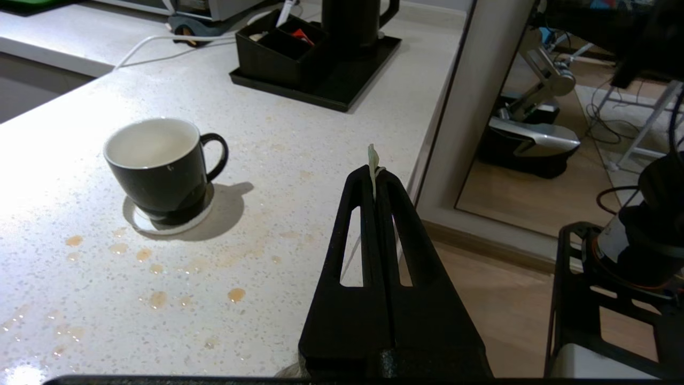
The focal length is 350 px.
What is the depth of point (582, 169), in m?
1.896
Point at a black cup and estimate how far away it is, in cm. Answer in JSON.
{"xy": [155, 170], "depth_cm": 32.9}
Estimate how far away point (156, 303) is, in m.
0.333
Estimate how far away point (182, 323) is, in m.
0.321
